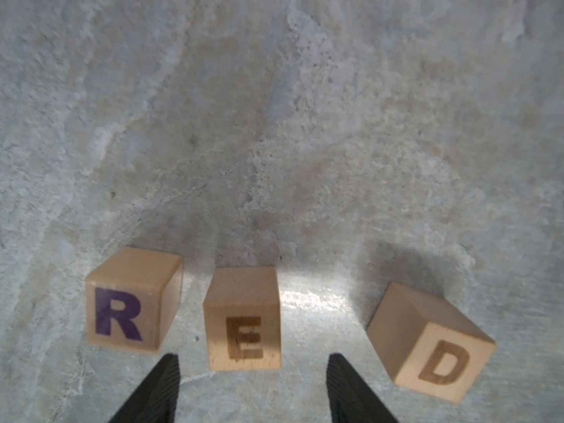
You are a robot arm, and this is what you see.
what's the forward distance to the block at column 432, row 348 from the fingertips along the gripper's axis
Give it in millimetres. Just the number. 6
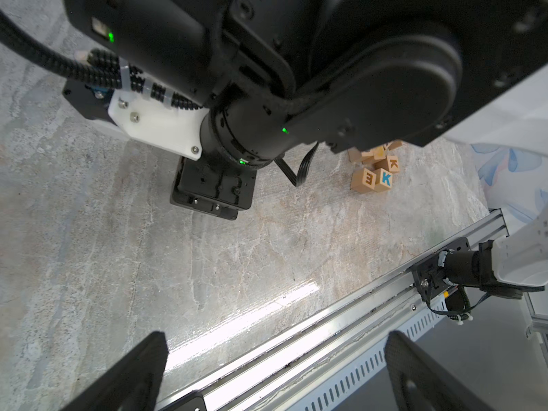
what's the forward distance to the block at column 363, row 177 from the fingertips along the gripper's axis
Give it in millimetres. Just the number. 317
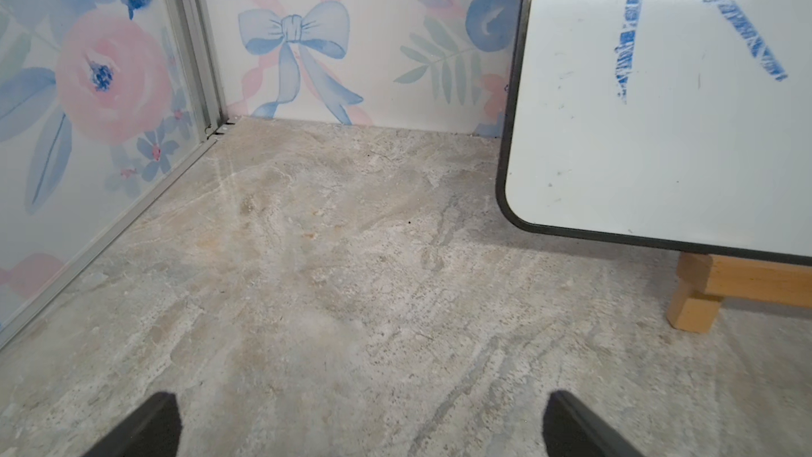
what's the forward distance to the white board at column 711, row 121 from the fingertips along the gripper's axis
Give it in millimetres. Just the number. 143
